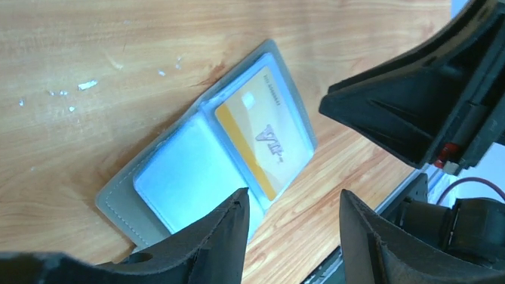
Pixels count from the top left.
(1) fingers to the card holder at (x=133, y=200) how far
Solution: About 81 mm.
